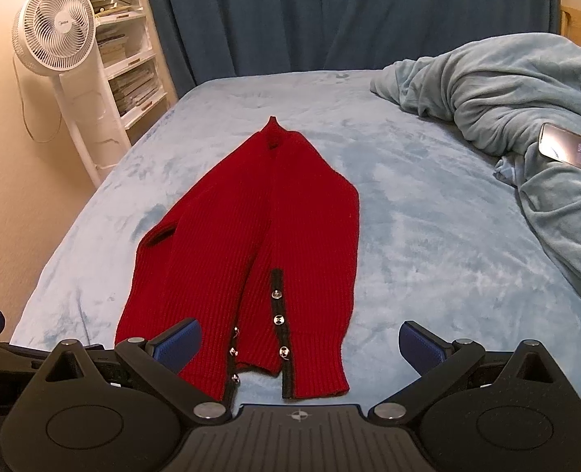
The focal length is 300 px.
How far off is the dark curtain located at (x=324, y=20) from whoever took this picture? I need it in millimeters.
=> 1150 millimetres
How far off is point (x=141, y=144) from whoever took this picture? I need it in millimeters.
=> 907 millimetres
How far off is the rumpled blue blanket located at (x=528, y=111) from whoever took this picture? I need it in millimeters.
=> 451 millimetres
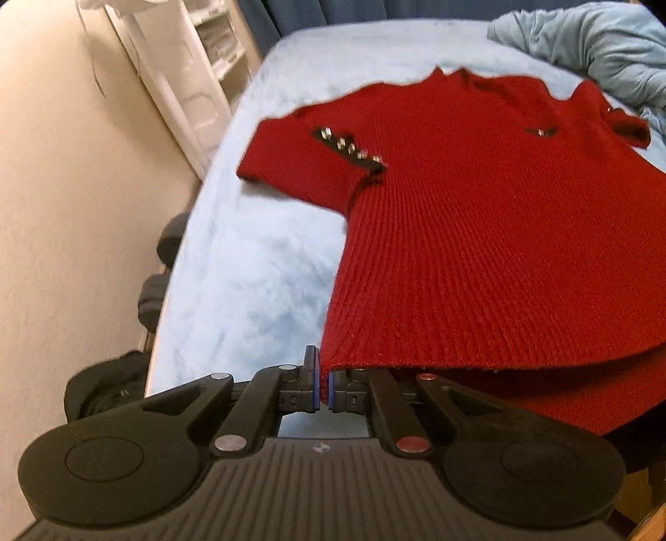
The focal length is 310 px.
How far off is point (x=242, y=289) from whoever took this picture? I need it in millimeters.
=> 343 millimetres
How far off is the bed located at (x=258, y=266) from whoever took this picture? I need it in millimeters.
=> 356 millimetres
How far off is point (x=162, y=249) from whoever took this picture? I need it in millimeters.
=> 933 millimetres
